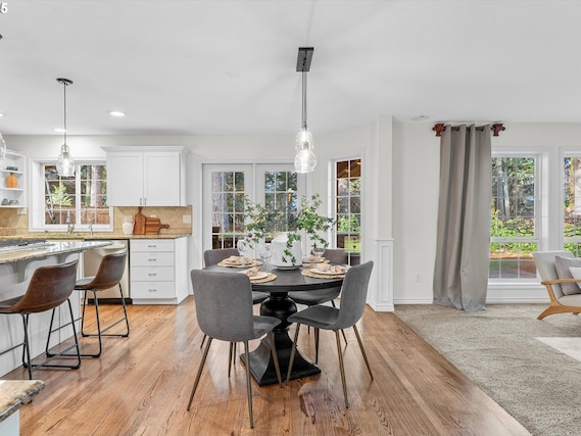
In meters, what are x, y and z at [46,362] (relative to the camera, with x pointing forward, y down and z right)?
(2.78, 1.18, -1.99)

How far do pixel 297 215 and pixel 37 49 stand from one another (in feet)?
7.63

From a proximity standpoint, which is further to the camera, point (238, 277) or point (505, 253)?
point (505, 253)

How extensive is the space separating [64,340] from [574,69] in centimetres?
529

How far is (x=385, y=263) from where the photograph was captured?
4353mm

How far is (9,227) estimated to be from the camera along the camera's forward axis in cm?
515

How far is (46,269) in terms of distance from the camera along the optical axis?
2302mm

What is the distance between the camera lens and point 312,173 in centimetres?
517

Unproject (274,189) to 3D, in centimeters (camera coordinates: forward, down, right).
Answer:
(527, -44, -25)

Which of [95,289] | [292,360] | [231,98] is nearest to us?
[292,360]

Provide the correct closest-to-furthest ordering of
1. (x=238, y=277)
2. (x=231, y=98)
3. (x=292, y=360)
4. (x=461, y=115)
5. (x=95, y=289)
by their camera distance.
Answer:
(x=238, y=277)
(x=292, y=360)
(x=95, y=289)
(x=231, y=98)
(x=461, y=115)

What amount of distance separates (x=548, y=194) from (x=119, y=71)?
5371 millimetres

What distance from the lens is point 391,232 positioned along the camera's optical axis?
4.45 meters

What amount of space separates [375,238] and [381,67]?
2139mm

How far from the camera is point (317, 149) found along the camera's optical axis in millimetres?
5175

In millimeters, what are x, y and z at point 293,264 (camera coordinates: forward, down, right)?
(2701, 370, 24)

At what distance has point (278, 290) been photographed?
214cm

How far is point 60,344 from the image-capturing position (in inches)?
128

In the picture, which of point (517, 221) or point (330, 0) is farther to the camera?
point (517, 221)

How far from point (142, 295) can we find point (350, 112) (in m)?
3.59

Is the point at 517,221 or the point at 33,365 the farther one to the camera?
the point at 517,221

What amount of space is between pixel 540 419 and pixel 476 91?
2.88m

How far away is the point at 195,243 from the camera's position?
5.17 m
